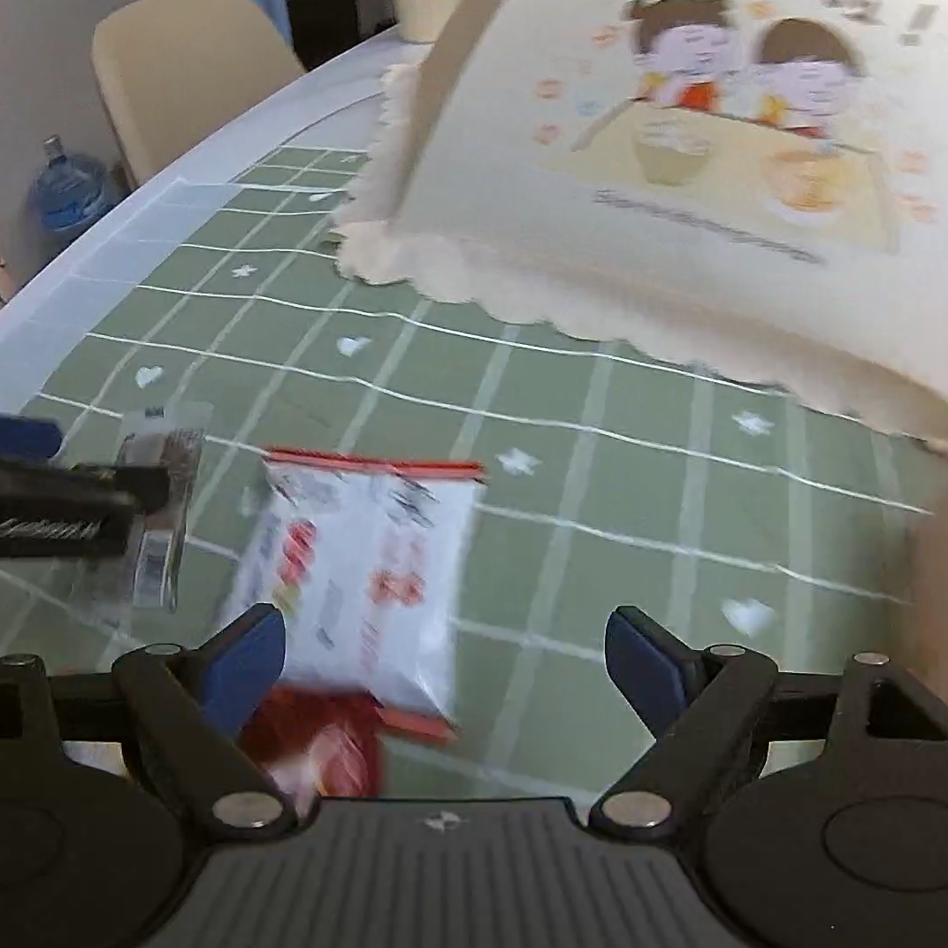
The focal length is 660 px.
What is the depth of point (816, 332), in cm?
27.2
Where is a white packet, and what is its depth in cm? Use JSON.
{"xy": [365, 570], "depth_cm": 22.1}
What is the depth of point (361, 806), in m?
0.056
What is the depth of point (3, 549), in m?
0.147
